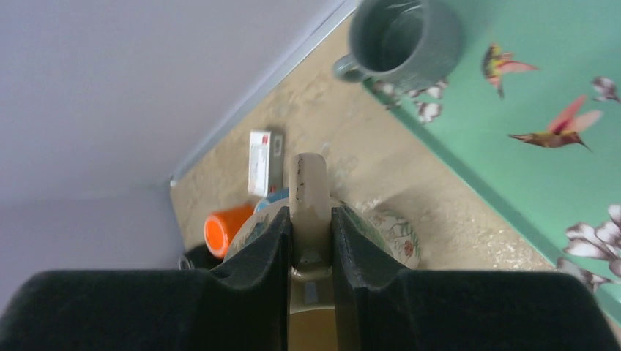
Straight-line distance, the spot at (537, 134) to the grey mug @ (403, 33)?
7.2 inches
Please report the distance between the lens and the grey mug @ (403, 33).
14.6 inches
camera to the spot at (537, 134) distance pls
12.3 inches
Determine whether the spot at (299, 44) is located at a distance greater than 30 inches from the camera.
No
